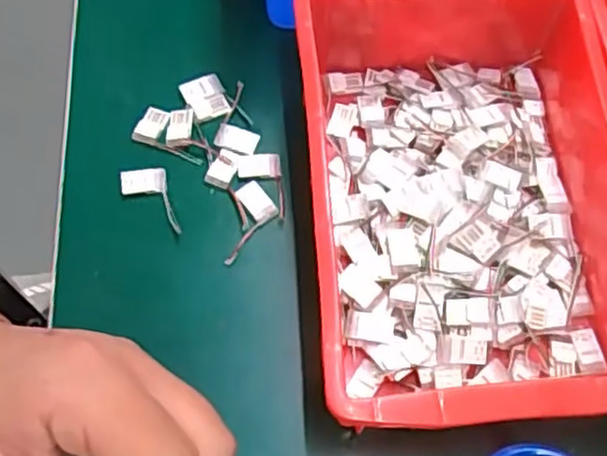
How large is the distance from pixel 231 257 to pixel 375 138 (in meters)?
0.089

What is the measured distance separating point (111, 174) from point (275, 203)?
0.077 meters

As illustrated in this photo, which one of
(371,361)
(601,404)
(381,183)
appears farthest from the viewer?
(381,183)

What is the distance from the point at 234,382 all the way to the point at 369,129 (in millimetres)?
134

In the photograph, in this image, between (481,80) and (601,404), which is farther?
(481,80)

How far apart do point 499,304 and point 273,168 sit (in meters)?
0.123

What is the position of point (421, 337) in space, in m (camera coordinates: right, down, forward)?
(0.050, 0.046, 0.290)

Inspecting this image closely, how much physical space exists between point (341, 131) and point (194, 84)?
7.7 centimetres

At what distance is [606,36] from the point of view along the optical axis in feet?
0.994

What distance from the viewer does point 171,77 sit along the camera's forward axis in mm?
353

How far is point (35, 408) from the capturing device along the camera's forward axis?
0.212 metres

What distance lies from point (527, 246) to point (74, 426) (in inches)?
7.85

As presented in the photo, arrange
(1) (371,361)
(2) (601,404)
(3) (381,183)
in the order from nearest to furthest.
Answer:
1. (2) (601,404)
2. (1) (371,361)
3. (3) (381,183)

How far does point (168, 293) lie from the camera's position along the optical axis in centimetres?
30.8

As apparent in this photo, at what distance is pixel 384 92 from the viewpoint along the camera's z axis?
0.345 m

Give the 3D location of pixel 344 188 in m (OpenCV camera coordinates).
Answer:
(0.019, -0.018, 0.322)

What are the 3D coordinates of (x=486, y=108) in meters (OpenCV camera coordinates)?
(0.089, -0.058, 0.336)

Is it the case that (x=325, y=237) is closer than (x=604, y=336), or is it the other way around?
(x=325, y=237)

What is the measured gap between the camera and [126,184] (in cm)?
32.9

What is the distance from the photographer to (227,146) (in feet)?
1.112

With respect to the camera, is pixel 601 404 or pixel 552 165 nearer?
pixel 601 404

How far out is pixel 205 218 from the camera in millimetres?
324

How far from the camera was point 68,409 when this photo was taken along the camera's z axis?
0.211 metres
